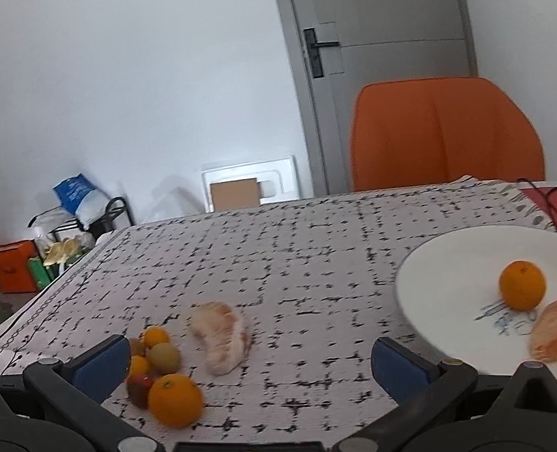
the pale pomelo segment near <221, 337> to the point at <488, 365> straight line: 211mm
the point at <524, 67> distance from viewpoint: 1090mm
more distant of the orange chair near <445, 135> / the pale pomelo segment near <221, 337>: The orange chair
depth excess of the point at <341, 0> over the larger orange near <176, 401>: 1264mm
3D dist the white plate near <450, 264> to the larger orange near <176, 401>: 258mm
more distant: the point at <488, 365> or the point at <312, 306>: The point at <312, 306>
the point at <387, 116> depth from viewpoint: 777mm
